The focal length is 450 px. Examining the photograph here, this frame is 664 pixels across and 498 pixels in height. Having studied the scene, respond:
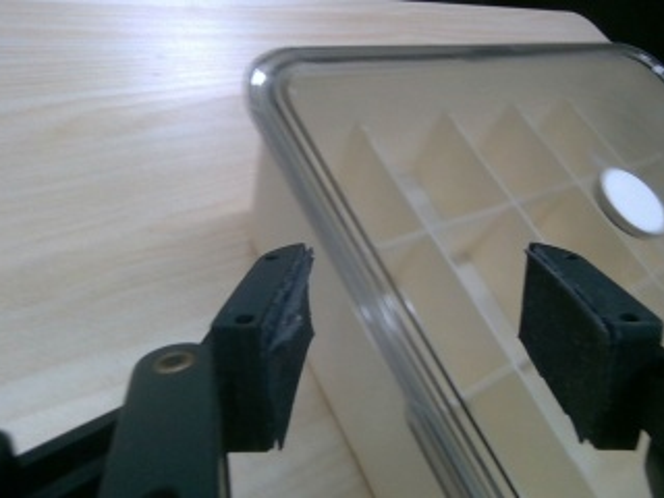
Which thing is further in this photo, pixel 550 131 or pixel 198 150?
pixel 550 131

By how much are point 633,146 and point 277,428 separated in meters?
0.318

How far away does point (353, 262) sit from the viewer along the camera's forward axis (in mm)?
129

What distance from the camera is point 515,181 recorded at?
26.7 cm

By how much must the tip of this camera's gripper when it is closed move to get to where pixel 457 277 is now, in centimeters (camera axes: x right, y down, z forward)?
(3.1, 0.4, 6.7)

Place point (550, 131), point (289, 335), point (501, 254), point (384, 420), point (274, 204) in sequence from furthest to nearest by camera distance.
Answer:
point (550, 131)
point (501, 254)
point (274, 204)
point (384, 420)
point (289, 335)

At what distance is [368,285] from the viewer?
0.126 metres

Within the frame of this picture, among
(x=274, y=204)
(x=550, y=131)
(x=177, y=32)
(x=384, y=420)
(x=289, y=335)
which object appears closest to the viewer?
(x=289, y=335)

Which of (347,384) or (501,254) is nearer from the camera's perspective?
(347,384)

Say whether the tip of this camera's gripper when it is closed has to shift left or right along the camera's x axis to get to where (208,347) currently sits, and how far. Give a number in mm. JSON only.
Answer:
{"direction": "left", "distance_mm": 39}

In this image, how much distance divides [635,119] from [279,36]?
25.1 cm

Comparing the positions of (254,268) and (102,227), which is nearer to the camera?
(254,268)

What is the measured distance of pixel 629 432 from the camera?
0.071 m

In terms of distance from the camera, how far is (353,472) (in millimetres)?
177

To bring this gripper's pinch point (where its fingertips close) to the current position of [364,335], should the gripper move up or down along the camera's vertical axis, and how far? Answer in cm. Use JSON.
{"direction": "down", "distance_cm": 1.8}

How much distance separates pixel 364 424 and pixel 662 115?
11.45 inches

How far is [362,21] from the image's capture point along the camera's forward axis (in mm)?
348

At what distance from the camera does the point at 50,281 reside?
0.600ft

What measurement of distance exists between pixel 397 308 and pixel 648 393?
0.066 m

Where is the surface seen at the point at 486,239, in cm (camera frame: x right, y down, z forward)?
(8.1, -0.5, 23.0)

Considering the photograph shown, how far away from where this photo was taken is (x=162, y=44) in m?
0.268

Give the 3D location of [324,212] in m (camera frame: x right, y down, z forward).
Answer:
(-0.002, -0.011, 0.136)

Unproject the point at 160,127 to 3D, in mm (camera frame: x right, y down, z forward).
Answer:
(-86, -61, 236)

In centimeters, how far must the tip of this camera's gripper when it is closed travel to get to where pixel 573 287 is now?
4.1

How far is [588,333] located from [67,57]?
0.271 m

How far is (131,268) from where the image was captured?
194 mm

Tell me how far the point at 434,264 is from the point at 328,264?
0.063 m
